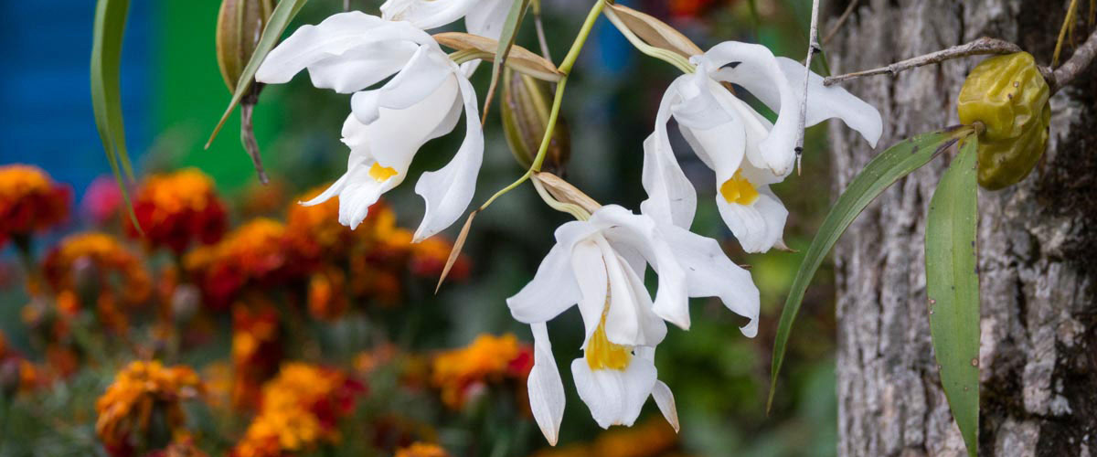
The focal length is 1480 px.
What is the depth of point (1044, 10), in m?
0.531
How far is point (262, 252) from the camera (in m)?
0.766
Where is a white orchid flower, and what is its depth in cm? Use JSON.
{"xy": [621, 310], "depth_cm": 40.0}
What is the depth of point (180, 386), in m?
0.649
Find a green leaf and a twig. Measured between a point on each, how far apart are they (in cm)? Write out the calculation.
Green leaf: pixel (846, 215), depth ≈ 41.8 cm
Twig: pixel (934, 58), depth ≈ 42.1 cm
Difference in the image plane ≈ 5.1 cm
Depth difference = 42.1 − 41.8 = 0.3 cm
Distance = √(difference in the image plane² + depth difference²) = √(5.1² + 0.3²) = 5.1 cm
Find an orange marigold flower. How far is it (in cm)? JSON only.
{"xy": [243, 260], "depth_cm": 76.7}
